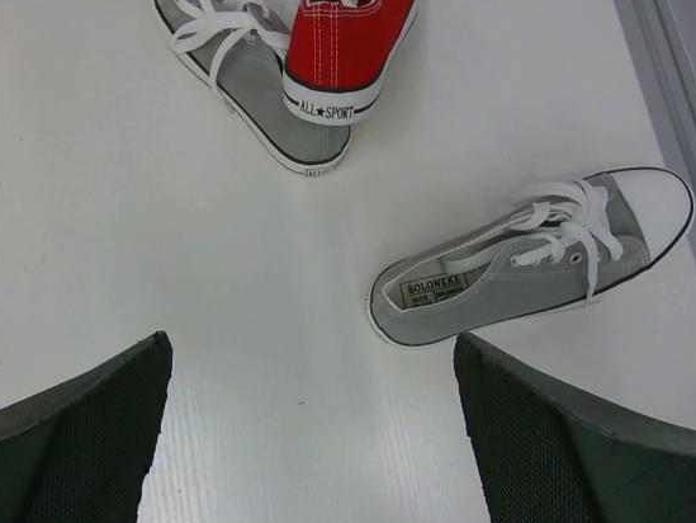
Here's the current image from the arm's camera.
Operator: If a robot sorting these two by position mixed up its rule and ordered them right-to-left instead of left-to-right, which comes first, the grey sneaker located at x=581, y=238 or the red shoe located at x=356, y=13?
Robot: the grey sneaker
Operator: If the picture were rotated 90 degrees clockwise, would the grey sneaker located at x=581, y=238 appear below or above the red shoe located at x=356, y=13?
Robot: below
